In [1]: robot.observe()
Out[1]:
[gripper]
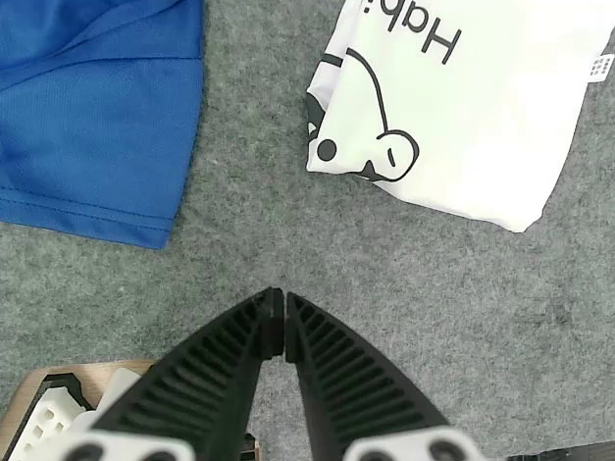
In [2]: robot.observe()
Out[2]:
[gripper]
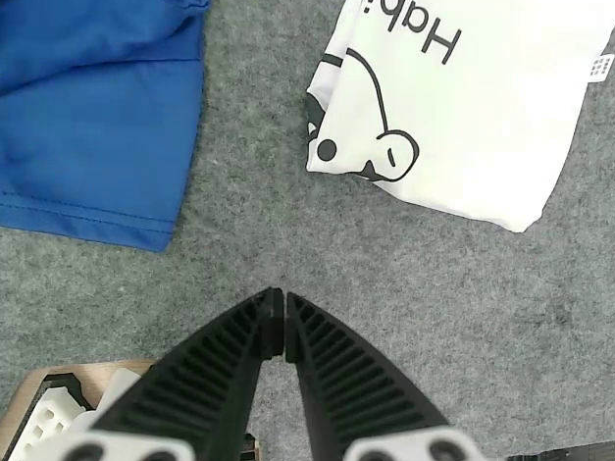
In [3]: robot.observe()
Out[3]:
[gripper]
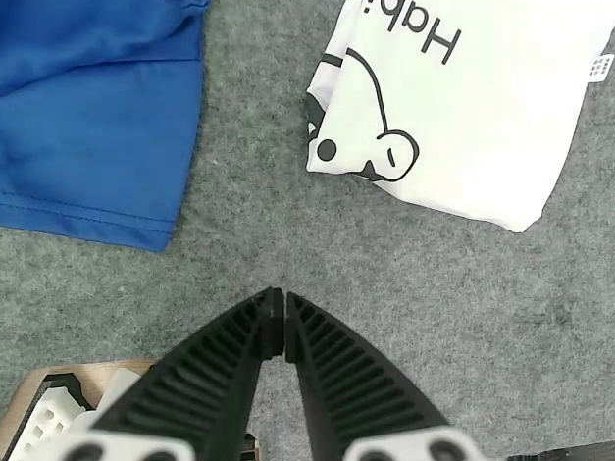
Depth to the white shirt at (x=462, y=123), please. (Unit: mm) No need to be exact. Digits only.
231
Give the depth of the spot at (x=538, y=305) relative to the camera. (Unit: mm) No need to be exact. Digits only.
294
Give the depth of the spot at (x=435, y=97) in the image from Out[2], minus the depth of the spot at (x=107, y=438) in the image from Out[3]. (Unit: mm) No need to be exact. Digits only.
157
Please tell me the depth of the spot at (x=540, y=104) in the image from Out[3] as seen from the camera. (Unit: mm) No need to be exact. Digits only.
235
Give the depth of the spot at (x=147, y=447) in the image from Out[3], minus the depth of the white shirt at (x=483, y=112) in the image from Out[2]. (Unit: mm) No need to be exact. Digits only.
-160
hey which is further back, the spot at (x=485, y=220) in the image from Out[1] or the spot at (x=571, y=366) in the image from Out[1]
spot at (x=571, y=366) in the image from Out[1]
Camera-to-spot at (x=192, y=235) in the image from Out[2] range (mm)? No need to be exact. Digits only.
246
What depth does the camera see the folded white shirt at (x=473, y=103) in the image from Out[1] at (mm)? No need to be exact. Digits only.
231
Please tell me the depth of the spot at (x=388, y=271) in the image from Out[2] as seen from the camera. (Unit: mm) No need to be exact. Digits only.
271
